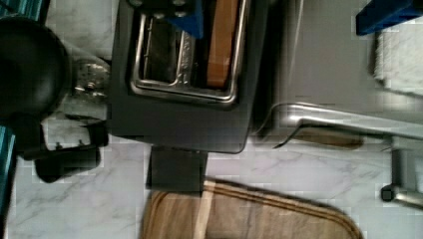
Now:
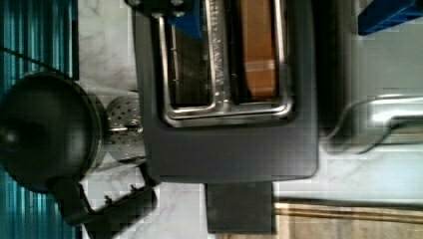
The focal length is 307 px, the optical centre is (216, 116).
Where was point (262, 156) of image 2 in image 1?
[204, 131]
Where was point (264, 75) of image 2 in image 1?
[221, 68]
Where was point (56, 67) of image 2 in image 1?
[21, 14]
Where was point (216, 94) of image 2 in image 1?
[179, 75]
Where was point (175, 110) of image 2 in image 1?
[141, 79]
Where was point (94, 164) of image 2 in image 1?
[58, 109]
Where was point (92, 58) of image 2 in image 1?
[61, 16]
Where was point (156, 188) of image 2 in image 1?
[101, 149]
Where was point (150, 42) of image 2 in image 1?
[131, 18]
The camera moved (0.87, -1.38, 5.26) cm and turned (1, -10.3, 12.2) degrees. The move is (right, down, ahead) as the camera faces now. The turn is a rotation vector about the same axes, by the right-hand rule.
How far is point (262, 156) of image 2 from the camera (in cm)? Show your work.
In image 1: (204, 131)
Lens distortion: small
With the camera's turn undone = (204, 131) rotated by (-1, 10.3, -12.2) degrees = (263, 133)
Shift in y = 133 − 156 = -23 px
Pixels from centre = 133 − 116 = 17 px
Depth = (focal length × move down − pixels from centre × move ahead) / shift = (307 × (-1.38) − 17 × 5.26) / (-23) = (-423.66 − 89.42) / (-23) = -513.08 / (-23) = 22.3 cm
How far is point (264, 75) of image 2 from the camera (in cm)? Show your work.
In image 1: (221, 68)
Lens distortion: small
With the camera's turn undone = (221, 68) rotated by (-1, 10.3, -12.2) degrees = (267, 67)
Shift in y = 67 − 75 = -8 px, too small to triangulate
Estimated depth ≈ 20.1 cm
